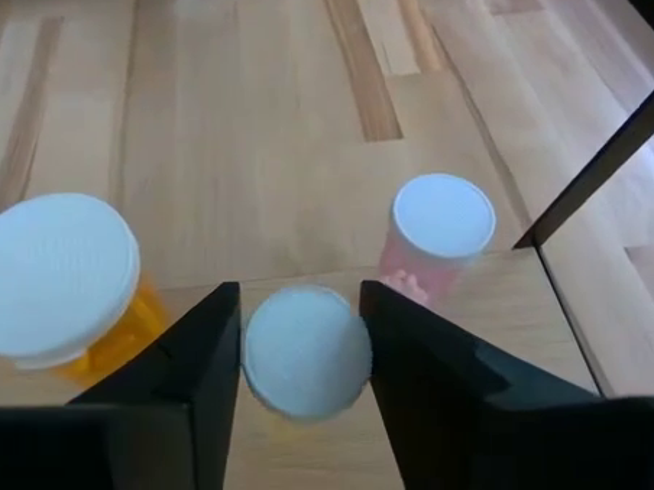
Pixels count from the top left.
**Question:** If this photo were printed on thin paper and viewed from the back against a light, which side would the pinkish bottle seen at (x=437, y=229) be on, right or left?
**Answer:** left

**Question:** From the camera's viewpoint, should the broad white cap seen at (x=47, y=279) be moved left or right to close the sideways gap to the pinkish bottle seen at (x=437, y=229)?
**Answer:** right

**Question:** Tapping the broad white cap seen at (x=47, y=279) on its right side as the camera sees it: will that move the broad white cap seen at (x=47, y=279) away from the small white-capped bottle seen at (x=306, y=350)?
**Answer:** yes

